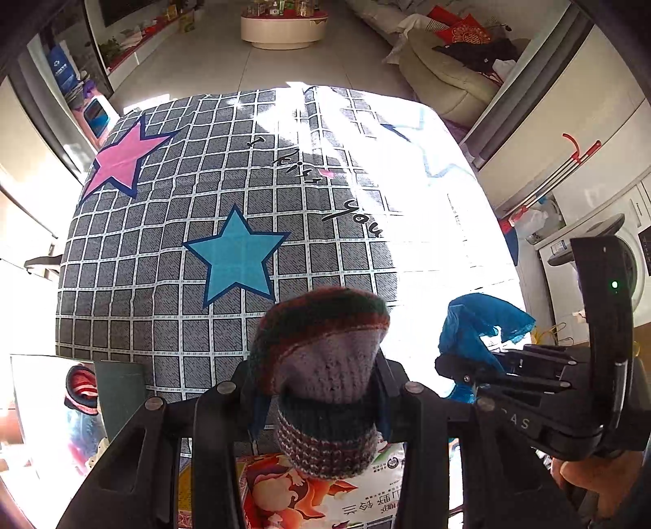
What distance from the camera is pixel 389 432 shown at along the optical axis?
6.7 centimetres

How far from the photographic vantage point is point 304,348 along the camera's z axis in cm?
7.5

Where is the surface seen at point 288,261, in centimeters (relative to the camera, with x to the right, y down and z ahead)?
(-3.7, -2.0, 30.2)

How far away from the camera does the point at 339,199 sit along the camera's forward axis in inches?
13.26

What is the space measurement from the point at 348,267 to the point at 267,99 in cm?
35.8

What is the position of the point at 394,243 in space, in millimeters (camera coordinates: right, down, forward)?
(102, -46, 327)

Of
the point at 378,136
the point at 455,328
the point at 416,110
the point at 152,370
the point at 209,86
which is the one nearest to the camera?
the point at 455,328

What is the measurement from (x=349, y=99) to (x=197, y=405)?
55.5cm

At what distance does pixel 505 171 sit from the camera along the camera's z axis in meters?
1.000

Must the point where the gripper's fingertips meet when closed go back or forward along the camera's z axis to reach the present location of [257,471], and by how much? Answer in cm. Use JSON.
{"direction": "forward", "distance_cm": 4.7}

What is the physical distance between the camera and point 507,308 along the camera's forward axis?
0.463 feet

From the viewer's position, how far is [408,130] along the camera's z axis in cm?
41.2

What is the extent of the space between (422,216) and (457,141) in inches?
48.02

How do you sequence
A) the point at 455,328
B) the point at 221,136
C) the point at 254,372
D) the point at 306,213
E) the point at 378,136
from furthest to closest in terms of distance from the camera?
the point at 378,136, the point at 221,136, the point at 306,213, the point at 455,328, the point at 254,372

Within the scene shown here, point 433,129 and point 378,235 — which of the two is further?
point 433,129

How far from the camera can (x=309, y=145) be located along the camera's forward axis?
1.188 feet

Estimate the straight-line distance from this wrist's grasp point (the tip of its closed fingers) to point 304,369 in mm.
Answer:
56

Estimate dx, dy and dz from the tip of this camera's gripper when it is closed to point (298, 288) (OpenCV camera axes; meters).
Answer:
(-0.024, -0.022, 0.162)

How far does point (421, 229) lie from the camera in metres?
0.341

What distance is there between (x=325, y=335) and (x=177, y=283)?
0.852ft

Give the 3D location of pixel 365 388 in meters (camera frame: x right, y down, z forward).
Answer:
(0.016, 0.039, 0.081)

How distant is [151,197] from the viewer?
300mm

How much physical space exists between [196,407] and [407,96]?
1.921m

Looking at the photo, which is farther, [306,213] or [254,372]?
[306,213]

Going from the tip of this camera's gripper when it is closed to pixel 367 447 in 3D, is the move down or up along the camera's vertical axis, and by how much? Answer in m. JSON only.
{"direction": "down", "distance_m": 0.026}

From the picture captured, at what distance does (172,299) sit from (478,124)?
58.51 inches

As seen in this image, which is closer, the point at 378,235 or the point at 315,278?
the point at 315,278
